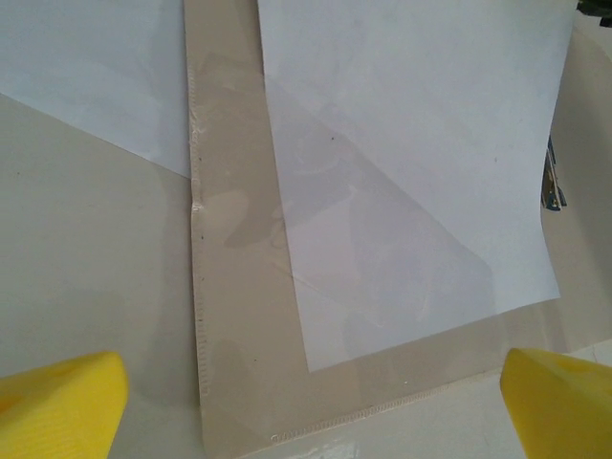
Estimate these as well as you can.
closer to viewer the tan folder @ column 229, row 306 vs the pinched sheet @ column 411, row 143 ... the tan folder
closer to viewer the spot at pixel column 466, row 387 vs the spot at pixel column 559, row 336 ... the spot at pixel column 466, row 387
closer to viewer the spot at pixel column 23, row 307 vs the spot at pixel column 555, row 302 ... the spot at pixel column 23, row 307
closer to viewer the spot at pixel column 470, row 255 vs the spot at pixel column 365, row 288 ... the spot at pixel column 365, row 288
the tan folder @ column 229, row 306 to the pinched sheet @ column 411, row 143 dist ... 15 cm
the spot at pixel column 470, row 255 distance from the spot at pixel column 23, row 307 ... 23 cm
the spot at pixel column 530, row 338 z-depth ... 25 cm
